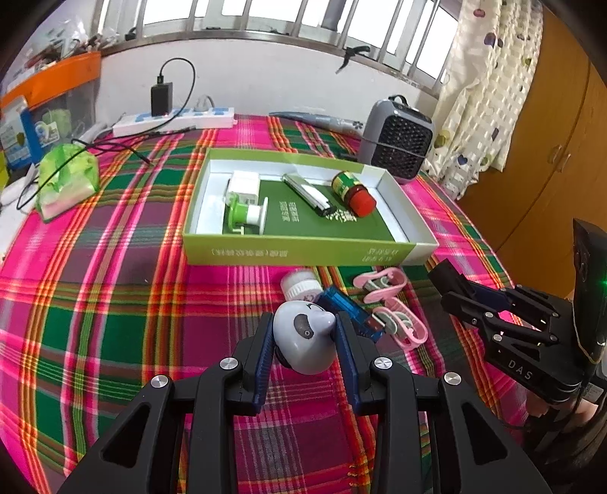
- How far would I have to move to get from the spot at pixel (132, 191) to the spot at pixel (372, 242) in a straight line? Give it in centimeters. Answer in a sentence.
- In the real scene, the spot at pixel (132, 191) and the spot at pixel (372, 242) are separated by 27.1cm, point to point.
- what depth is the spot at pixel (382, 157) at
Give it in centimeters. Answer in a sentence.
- The spot at pixel (382, 157) has a depth from the camera of 31.9cm.
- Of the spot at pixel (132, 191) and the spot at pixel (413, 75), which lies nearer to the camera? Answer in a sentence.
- Looking at the spot at pixel (132, 191) and the spot at pixel (413, 75), what sits nearer the lens is the spot at pixel (132, 191).
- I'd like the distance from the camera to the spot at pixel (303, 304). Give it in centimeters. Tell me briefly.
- The depth of the spot at pixel (303, 304) is 12.0cm.
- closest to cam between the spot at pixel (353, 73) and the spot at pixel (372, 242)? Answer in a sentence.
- Of the spot at pixel (353, 73) and the spot at pixel (372, 242), the camera is closer to the spot at pixel (372, 242).
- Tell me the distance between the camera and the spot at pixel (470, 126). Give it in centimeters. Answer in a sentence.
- The spot at pixel (470, 126) appears at a camera distance of 59.9cm.
